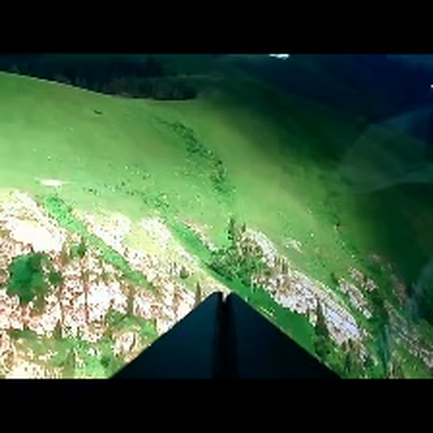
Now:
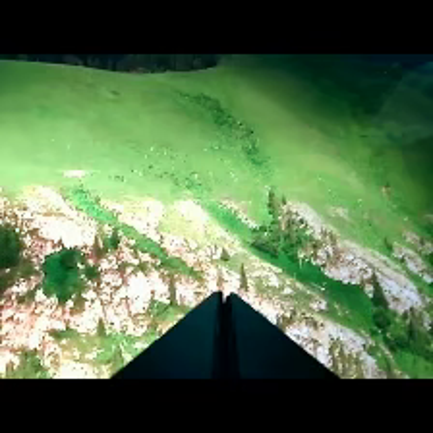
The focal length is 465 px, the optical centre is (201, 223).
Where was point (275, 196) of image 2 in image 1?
[236, 223]
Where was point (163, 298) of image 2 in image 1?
[120, 308]
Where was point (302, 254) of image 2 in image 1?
[255, 279]
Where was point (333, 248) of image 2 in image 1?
[284, 277]
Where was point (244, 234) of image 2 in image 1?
[203, 256]
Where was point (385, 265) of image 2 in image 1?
[330, 298]
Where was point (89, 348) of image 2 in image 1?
[44, 350]
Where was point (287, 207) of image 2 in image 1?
[245, 235]
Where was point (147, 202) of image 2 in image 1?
[117, 216]
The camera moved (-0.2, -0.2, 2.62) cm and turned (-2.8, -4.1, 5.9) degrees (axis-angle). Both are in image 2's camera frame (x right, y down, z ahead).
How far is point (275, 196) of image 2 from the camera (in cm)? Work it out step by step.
In image 1: (236, 223)
Lens distortion: small
With the camera's turn undone = (236, 223) rotated by (2.8, 4.1, -5.9) degrees = (268, 195)
Shift in x = 268 − 275 = -7 px, too small to triangulate
Depth by eye ≈ 37.4 cm
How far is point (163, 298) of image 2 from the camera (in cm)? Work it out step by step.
In image 1: (120, 308)
Lens distortion: small
With the camera's turn undone = (120, 308) rotated by (2.8, 4.1, -5.9) degrees = (162, 290)
Shift in y = 290 − 298 = -8 px, too small to triangulate
Depth by eye ≈ 31.5 cm
